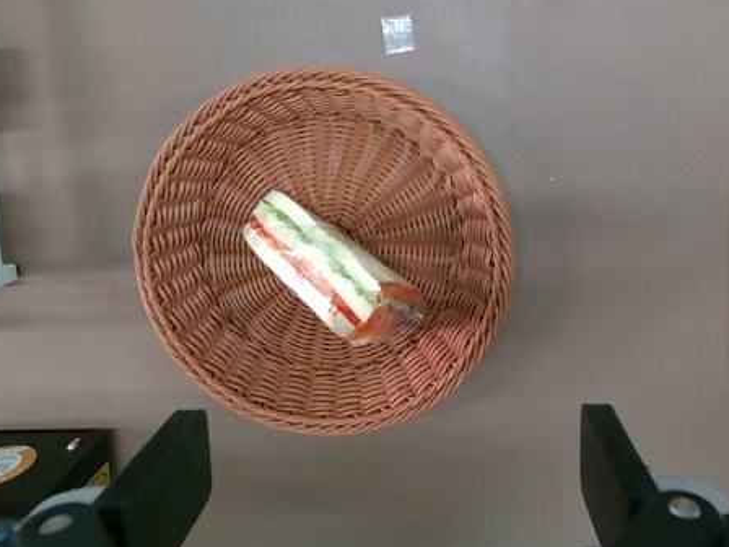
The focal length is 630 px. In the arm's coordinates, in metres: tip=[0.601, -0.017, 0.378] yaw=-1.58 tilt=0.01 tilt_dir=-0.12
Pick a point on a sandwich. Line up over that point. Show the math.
Sandwich: pixel (334, 287)
Where the gripper would land: (419, 182)
Gap right in the picture ~ -0.058 m
Gap up in the picture ~ -0.060 m
Picture right, in the arm's axes = (cos(yaw), sin(yaw)) = (cos(-1.58), sin(-1.58)) = (-0.009, -1.000)
Picture up, in the arm's axes = (-sin(yaw), cos(yaw)) = (1.000, -0.009)
Move = gap right * picture right + gap up * picture up = -0.058 * (-0.009, -1.000) + (-0.060) * (1.000, -0.009) = (-0.059, 0.059) m
New position = tip + move = (0.601, -0.017) + (-0.059, 0.059) = (0.542, 0.042) m
Distance to move = sqrt((-0.059)**2 + 0.059**2) = 0.083 m
Lined up before the move (within 0.02 m)? 0.083 >= 0.02, so no
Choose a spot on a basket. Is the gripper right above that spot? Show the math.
Basket: pixel (222, 192)
Where the gripper would land: (419, 182)
Gap right in the picture ~ -0.165 m
Gap up in the picture ~ -0.008 m
Picture right, in the arm's axes = (cos(yaw), sin(yaw)) = (cos(-1.58), sin(-1.58)) = (-0.009, -1.000)
Picture up, in the arm's axes = (-sin(yaw), cos(yaw)) = (1.000, -0.009)
Move = gap right * picture right + gap up * picture up = -0.165 * (-0.009, -1.000) + (-0.008) * (1.000, -0.009) = (-0.007, 0.165) m
New position = tip + move = (0.601, -0.017) + (-0.007, 0.165) = (0.594, 0.148) m
Distance to move = sqrt((-0.007)**2 + 0.165**2) = 0.165 m
Lined up (within 0.02 m)? 0.165 >= 0.02, so no
